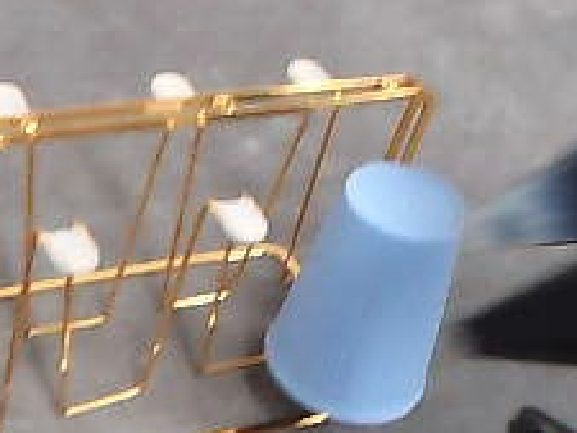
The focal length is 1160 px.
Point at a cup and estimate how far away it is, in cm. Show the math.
Position in the image: (357, 324)
Opposite edges: (301, 274), (442, 310)
Size in the image = √((442 - 301)² + (310 - 274)²) = 146 px
Real size ≈ 6.7 cm
Distance from the camera = focal length × real size / size in the image = 1160 × 6.7 / 146 = 53.2 cm
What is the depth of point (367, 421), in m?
0.58
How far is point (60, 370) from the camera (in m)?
0.60
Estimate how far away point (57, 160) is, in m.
0.73
